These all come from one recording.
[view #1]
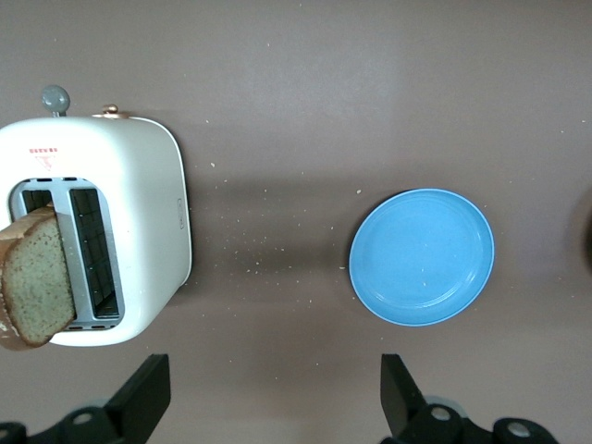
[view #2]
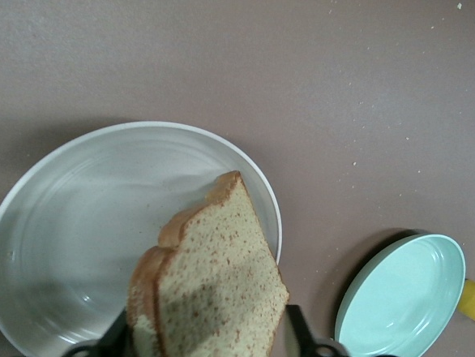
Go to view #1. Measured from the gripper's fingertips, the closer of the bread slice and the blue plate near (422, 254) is the bread slice.
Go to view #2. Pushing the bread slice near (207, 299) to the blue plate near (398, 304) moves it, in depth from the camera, farther
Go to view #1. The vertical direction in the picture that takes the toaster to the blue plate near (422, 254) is down.
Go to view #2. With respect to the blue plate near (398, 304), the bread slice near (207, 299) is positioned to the left in the frame.
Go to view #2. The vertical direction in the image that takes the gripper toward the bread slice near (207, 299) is up.
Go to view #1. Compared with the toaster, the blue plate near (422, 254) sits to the right in the photo.
